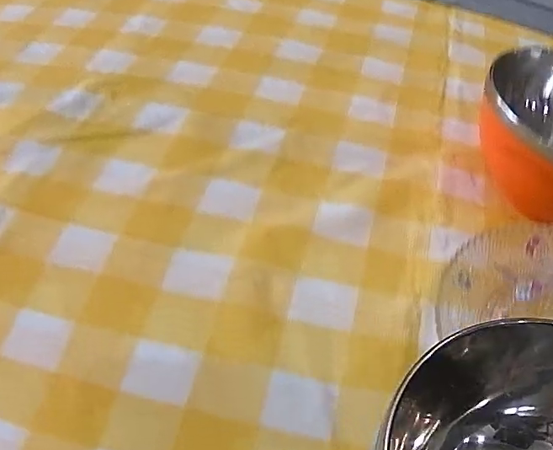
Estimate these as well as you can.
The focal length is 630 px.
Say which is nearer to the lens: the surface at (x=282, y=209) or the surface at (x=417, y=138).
the surface at (x=282, y=209)

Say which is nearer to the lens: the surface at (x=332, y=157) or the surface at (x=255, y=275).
the surface at (x=255, y=275)

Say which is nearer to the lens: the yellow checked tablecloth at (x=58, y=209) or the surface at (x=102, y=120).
the yellow checked tablecloth at (x=58, y=209)

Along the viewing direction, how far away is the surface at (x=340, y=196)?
~13.7 in

